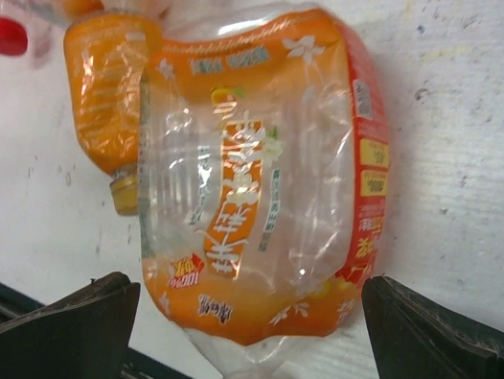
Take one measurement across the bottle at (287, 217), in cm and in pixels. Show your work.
Real size: about 12.1 cm
Edge pixels: (140, 217), (383, 217)
Apparent size = 383 - 140 = 243 px
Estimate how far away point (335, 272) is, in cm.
16.9
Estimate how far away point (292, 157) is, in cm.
17.6
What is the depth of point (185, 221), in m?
0.200
